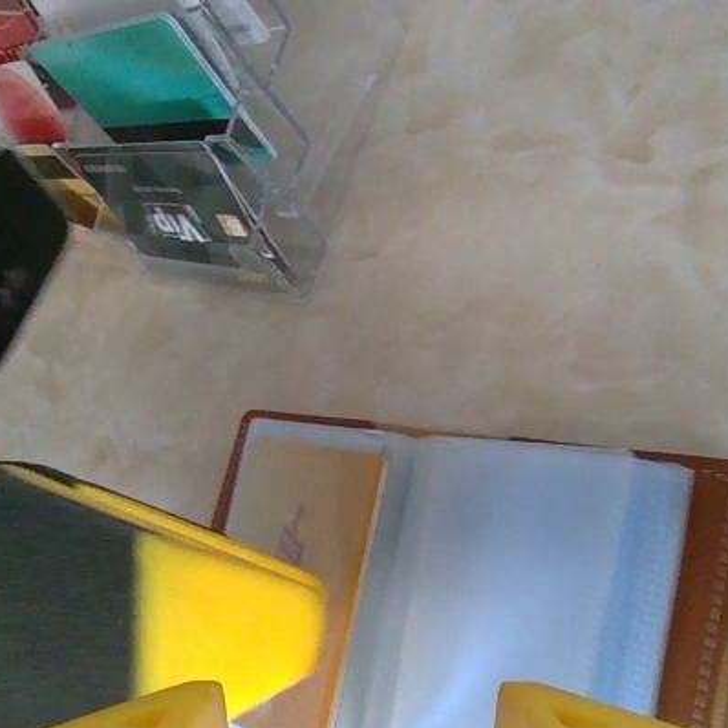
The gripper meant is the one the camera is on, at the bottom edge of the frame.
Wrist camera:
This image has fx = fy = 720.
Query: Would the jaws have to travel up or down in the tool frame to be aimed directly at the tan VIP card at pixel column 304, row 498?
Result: down
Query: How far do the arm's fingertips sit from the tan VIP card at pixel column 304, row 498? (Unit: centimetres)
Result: 12.5 centimetres
